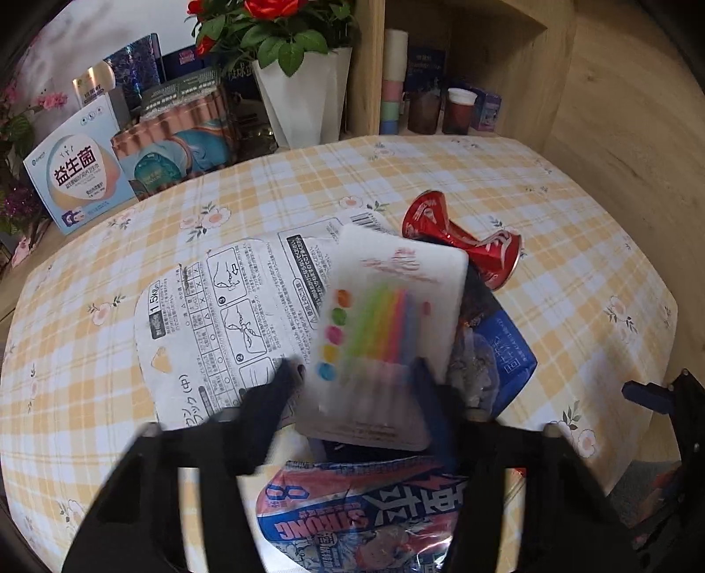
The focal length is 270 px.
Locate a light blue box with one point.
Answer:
(79, 168)

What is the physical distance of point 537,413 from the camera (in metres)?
0.157

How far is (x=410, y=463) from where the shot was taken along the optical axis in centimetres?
10.4

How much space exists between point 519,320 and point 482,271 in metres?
0.071

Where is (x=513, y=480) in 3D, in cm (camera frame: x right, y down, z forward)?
(11.3, 13.0, 12.9)

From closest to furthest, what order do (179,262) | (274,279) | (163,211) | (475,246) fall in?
(274,279) < (475,246) < (179,262) < (163,211)

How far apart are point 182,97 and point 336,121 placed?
313 mm

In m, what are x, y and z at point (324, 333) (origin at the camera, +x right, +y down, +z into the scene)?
(-0.012, 0.019, 0.122)

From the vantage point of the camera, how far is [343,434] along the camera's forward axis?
0.370ft

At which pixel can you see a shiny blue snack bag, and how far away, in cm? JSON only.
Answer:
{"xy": [353, 516], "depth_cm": 10.0}

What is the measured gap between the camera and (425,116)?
0.478 meters

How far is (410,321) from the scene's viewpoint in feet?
0.412

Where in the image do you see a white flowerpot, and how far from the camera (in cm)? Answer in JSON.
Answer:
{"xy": [304, 97], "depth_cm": 34.3}

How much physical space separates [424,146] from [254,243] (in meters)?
0.387

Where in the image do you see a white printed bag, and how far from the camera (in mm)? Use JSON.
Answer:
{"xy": [229, 309], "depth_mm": 134}

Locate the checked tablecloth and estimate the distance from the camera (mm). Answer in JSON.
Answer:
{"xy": [573, 247], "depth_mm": 271}

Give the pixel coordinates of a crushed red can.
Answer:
(467,247)

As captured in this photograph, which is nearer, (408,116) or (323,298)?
(323,298)

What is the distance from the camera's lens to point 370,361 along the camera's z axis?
0.391ft

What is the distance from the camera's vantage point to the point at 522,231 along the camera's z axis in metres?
0.280

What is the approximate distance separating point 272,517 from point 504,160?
580 mm

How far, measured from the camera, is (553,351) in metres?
0.187

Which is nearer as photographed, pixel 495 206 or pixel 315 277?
pixel 315 277
